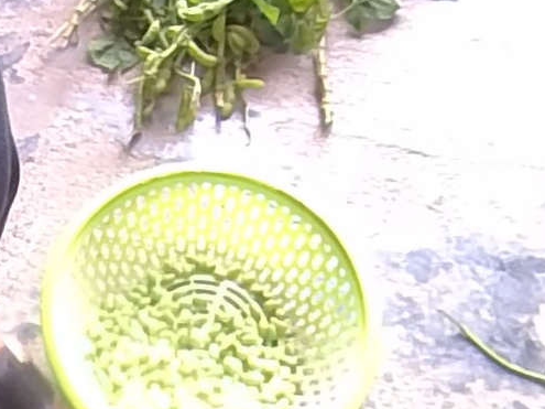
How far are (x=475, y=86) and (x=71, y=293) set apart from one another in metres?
0.58

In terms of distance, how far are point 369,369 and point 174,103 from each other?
0.39 meters

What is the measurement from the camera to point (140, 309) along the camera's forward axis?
72.0 cm

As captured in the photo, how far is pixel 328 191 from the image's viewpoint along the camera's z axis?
84.7cm

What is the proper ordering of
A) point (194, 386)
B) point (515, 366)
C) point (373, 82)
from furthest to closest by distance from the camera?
point (373, 82) → point (515, 366) → point (194, 386)

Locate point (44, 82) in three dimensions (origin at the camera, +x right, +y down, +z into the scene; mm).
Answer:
(-276, -148, 880)

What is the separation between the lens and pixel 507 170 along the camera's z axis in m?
0.91

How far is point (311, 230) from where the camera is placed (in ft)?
2.36

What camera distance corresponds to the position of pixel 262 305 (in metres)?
0.75

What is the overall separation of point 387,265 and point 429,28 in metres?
0.37

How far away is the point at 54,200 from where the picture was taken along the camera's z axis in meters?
0.78

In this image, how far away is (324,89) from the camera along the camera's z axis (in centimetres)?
93.0

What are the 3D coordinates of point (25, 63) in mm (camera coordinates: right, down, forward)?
(-303, -173, 884)

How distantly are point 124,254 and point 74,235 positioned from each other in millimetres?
82

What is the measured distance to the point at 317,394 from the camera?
2.251 feet

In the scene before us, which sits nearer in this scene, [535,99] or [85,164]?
[85,164]

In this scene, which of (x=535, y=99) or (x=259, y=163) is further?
(x=535, y=99)

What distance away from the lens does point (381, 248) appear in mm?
820

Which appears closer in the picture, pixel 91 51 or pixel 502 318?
pixel 502 318

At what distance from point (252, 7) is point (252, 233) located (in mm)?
339

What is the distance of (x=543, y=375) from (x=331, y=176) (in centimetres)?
27.8

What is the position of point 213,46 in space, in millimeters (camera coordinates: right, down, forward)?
(-72, -190, 901)

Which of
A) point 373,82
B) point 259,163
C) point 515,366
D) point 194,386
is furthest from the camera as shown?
point 373,82
